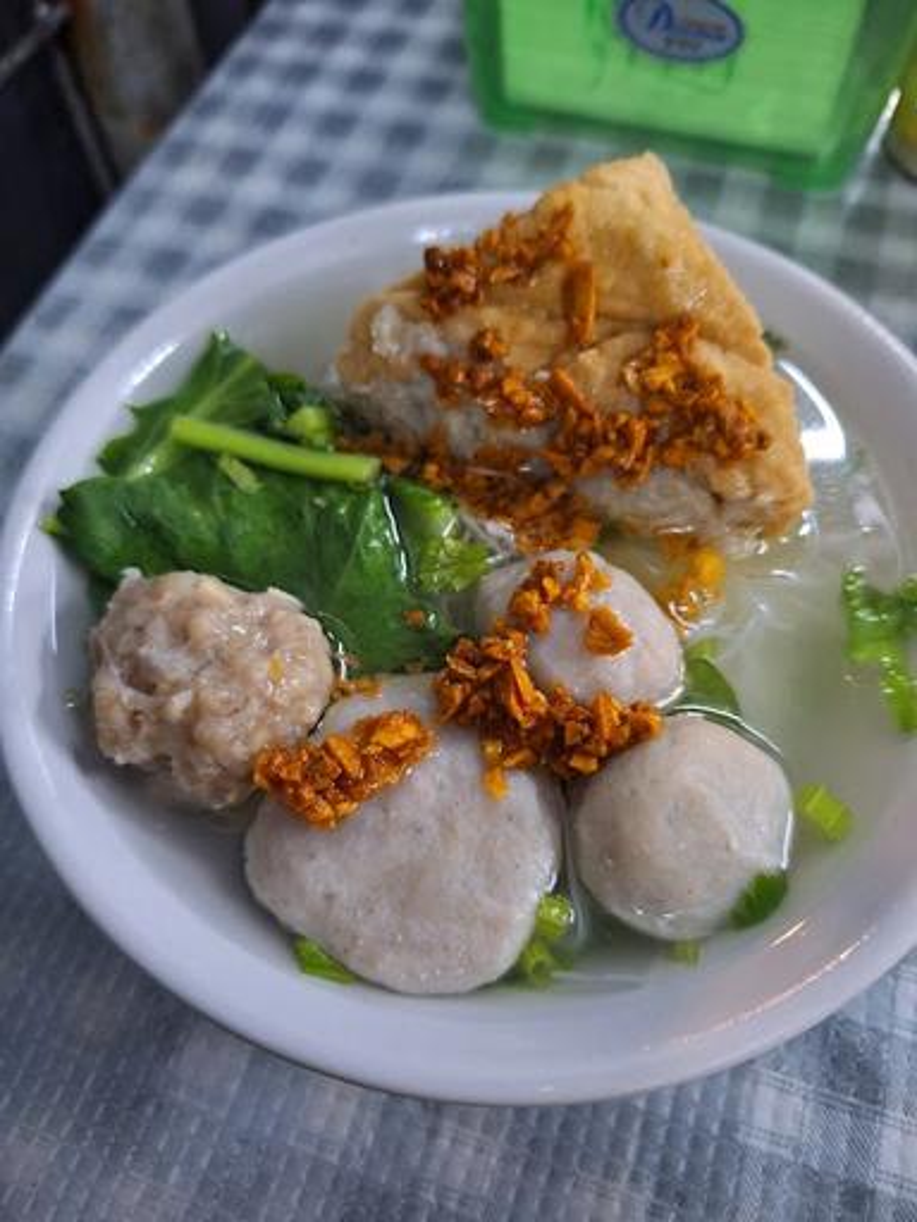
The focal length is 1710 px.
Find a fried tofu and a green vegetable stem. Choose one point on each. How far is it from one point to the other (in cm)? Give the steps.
Fried tofu: pixel (586, 332), depth: about 28.8 cm
Green vegetable stem: pixel (273, 452), depth: about 30.7 cm
Offset in the image plane: about 5.8 cm
Depth offset = 30.7 - 28.8 = 1.9 cm
Distance = sqrt(offset in the image plane^2 + depth offset^2) = sqrt(5.8^2 + 1.9^2) = 6.1 cm
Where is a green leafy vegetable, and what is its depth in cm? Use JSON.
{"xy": [271, 511], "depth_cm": 30.5}
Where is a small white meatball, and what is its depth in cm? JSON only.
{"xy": [416, 862], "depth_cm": 26.1}
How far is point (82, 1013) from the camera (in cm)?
29.0
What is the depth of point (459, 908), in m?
0.259
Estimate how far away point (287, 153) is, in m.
0.403
